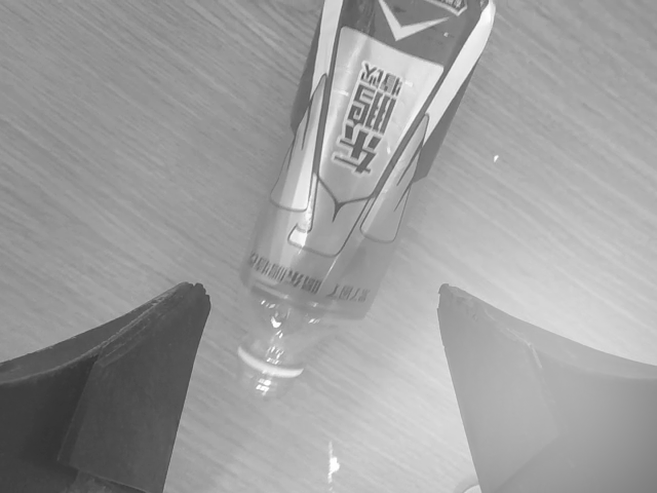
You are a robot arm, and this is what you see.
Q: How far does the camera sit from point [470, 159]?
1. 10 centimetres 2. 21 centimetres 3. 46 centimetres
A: 2
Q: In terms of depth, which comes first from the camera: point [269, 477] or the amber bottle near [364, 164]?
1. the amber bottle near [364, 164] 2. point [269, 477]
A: 1
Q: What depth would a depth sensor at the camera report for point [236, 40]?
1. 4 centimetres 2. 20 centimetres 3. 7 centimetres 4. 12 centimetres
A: 2
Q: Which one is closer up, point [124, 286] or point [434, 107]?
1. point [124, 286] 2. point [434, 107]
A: 2
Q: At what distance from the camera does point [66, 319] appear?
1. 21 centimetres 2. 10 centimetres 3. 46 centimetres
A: 1
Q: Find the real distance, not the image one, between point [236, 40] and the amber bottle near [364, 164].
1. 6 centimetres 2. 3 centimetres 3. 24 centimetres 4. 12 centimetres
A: 4
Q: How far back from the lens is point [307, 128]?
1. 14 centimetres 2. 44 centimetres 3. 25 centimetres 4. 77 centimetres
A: 1
